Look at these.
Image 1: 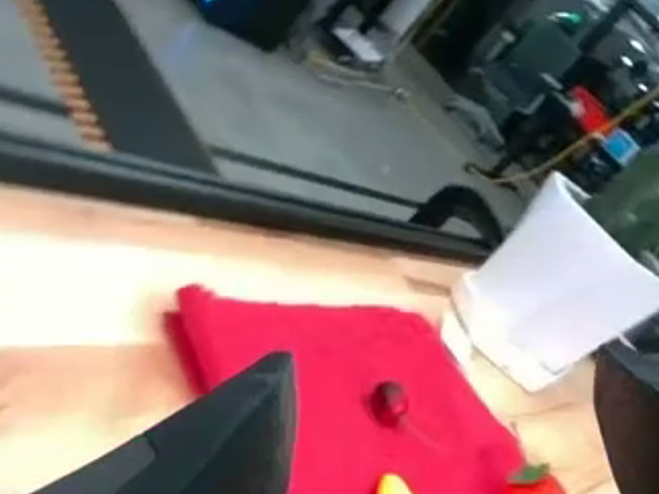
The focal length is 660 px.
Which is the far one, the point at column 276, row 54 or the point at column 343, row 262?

point at column 276, row 54

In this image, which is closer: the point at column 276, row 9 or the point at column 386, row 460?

point at column 386, row 460

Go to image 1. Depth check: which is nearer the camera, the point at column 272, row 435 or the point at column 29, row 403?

point at column 272, row 435

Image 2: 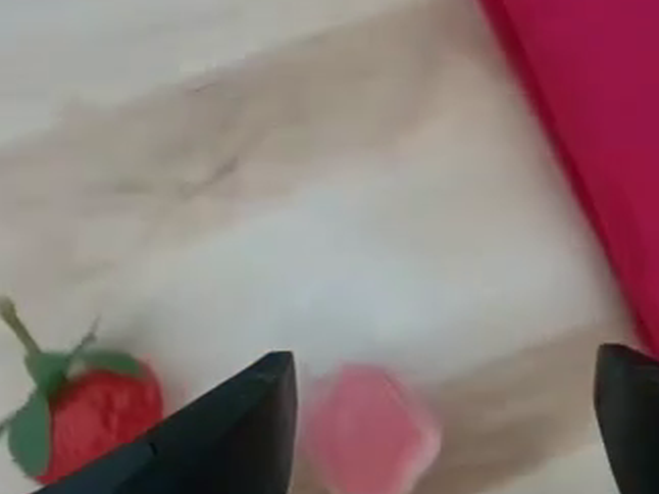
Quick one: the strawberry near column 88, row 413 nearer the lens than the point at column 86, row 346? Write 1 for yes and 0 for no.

1

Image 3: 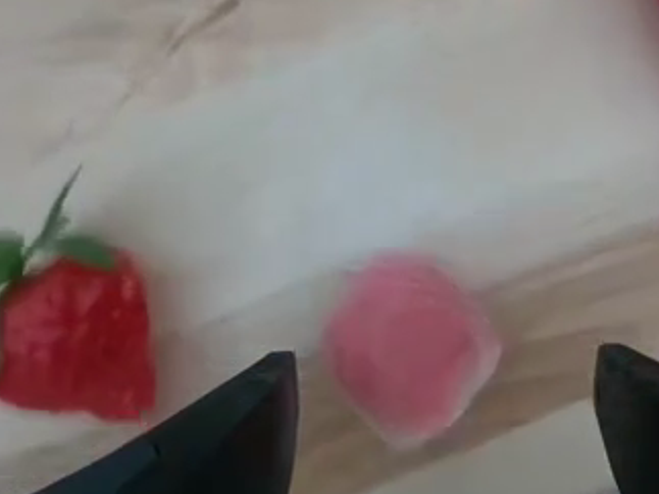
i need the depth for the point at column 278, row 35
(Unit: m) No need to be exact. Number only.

0.14

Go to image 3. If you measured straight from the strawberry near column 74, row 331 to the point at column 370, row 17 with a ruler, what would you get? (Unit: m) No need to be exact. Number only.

0.09

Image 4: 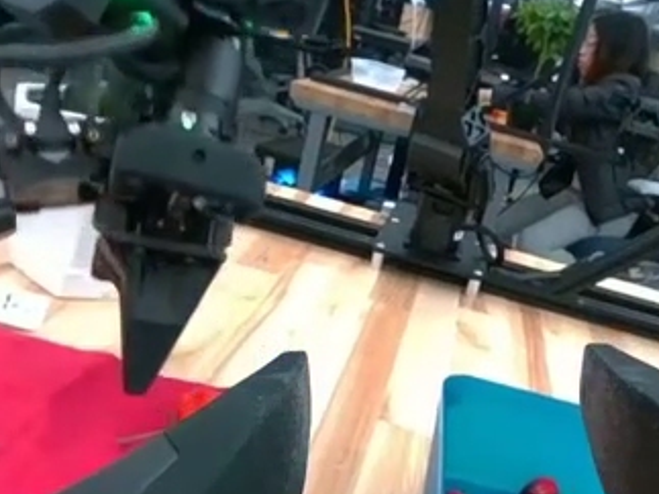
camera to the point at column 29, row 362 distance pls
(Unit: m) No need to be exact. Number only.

0.42

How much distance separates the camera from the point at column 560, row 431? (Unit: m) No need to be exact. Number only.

0.39

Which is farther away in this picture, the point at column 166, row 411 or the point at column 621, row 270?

point at column 621, row 270

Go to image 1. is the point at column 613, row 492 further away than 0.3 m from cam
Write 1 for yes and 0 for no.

1

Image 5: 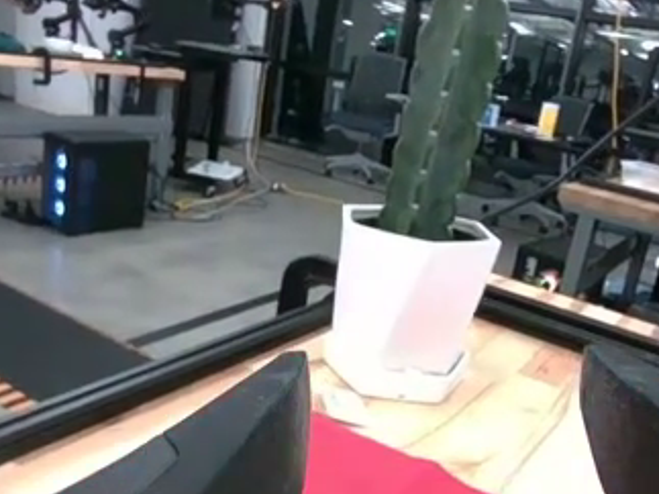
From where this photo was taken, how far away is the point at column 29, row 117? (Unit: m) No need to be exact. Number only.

3.31

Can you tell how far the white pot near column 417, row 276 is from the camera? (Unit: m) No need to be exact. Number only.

0.52

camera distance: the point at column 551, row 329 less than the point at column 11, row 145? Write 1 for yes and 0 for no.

1

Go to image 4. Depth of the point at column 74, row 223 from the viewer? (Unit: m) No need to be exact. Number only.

0.50

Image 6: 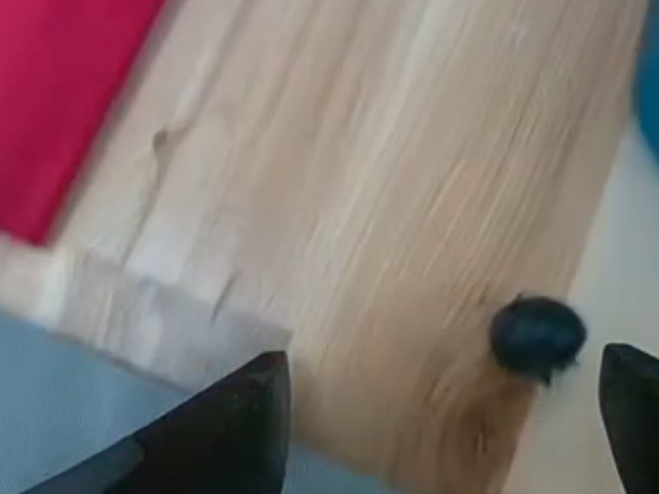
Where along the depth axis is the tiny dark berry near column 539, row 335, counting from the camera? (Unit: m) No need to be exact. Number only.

0.11

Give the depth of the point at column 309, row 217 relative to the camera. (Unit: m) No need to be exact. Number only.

0.12

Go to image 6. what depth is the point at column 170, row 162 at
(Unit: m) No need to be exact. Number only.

0.13

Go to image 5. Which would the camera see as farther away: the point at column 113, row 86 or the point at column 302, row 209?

point at column 302, row 209

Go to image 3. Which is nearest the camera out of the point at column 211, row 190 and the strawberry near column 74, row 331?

strawberry near column 74, row 331

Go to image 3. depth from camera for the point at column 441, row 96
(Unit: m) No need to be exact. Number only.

0.14

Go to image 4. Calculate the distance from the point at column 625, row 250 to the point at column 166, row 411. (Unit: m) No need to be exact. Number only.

0.52

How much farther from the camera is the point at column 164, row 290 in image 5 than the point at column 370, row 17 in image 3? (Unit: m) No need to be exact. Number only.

2.68

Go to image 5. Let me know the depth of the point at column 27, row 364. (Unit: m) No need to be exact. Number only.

2.11

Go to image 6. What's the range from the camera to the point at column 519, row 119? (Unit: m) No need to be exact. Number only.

0.13

